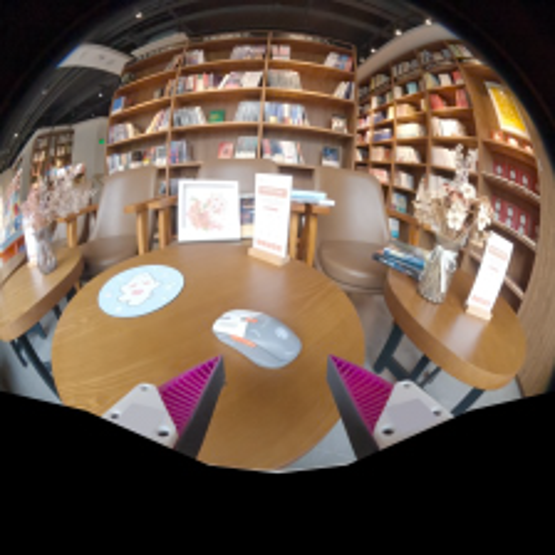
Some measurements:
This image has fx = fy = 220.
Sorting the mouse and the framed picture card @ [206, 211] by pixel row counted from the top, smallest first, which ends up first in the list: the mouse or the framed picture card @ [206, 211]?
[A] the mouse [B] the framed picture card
[B] the framed picture card

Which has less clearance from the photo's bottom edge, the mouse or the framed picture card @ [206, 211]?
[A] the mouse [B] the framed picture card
[A] the mouse

